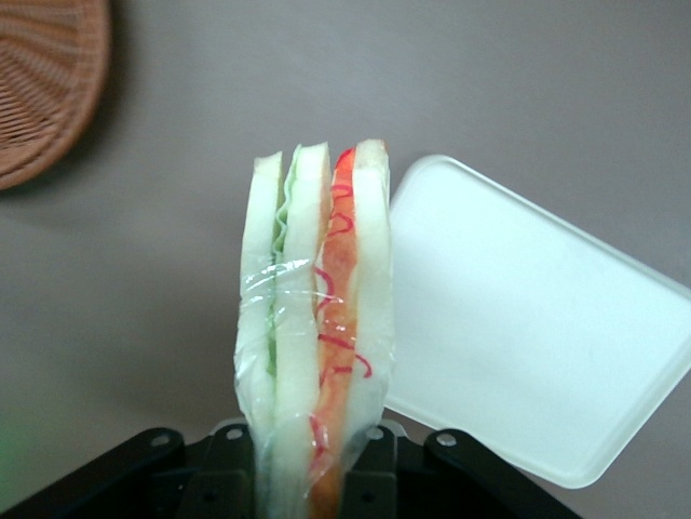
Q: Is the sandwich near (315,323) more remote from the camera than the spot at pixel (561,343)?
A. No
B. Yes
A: A
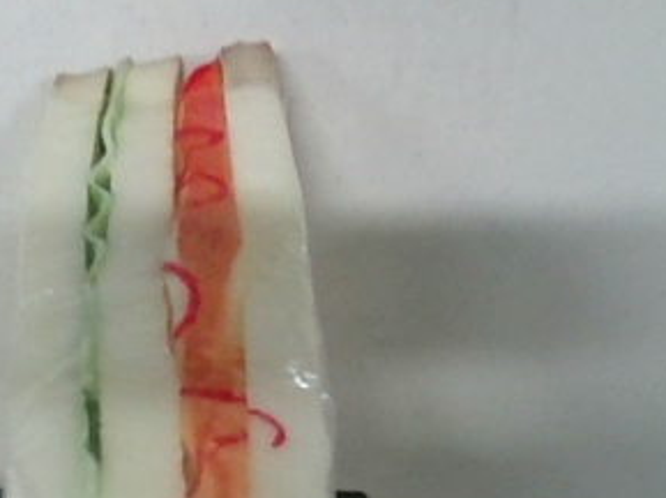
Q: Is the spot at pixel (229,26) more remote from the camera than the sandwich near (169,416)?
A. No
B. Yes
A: B
